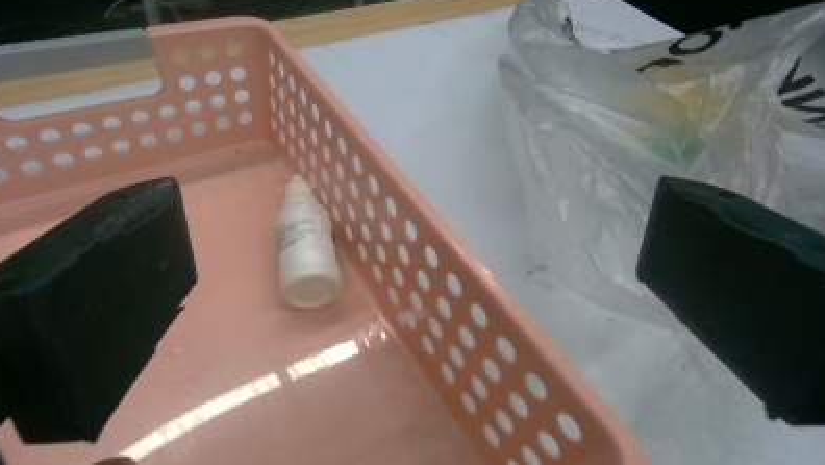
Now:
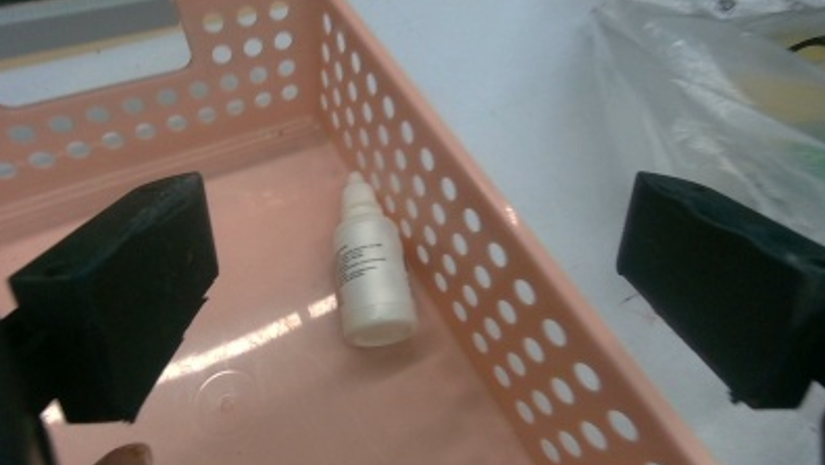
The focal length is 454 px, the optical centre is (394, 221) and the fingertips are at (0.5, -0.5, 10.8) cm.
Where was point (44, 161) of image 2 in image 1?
[34, 168]
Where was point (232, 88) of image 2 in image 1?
[196, 112]
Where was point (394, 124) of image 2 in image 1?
[333, 141]
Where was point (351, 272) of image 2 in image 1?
[286, 242]
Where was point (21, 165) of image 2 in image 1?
[14, 171]
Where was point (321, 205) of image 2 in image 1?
[271, 204]
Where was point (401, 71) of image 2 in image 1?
[335, 98]
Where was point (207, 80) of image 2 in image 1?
[175, 104]
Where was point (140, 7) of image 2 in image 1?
[121, 43]
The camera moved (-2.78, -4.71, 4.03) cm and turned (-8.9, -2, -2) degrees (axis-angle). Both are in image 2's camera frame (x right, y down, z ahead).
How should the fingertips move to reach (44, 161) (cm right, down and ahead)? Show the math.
Match in image 1: (34, 168)
Lens distortion: small
Without the rotation = (34, 168) rotated by (8.9, 2, 2) degrees = (51, 85)
Shift in y = 85 - 161 = -76 px
Pixels from centre = 85 - 221 = -136 px
Depth = (focal length * move down - pixels from centre * move ahead) / shift = (454 * (-4.71) - (-136) * 4.03) / (-76) = (-2138.34 - (-548.08)) / (-76) = -1590.26 / (-76) = 20.9 cm
Right of the camera: about -16.3 cm
Down from the camera: about -2.8 cm
From the fingertips = (right, down, depth) - fingertips = (-16.3, -2.8, 20.9) - (0.5, -0.5, 10.8) = (-16.8, -2.3, 10.1) cm
Between the fingers? no
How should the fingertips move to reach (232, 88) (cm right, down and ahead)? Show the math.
Match in image 1: (196, 112)
Lens distortion: small
Without the rotation = (196, 112) rotated by (8.9, 2, 2) degrees = (210, 29)
Shift in y = 29 - 88 = -59 px
Pixels from centre = 29 - 221 = -192 px
Depth = (focal length * move down - pixels from centre * move ahead) / shift = (454 * (-4.71) - (-192) * 4.03) / (-59) = (-2138.34 - (-773.76)) / (-59) = -1364.58 / (-59) = 23.1 cm
Right of the camera = (x - centre x) * depth / focal length = (232 - 394) * 23.1 / 454 = -8.2 cm
Down from the camera = (y - centre y) * depth / focal length = (88 - 221) * 23.1 / 454 = -6.8 cm
From the fingertips = (right, down, depth) - fingertips = (-8.2, -6.8, 23.1) - (0.5, -0.5, 10.8) = (-8.7, -6.3, 12.3) cm
Between the fingers? no
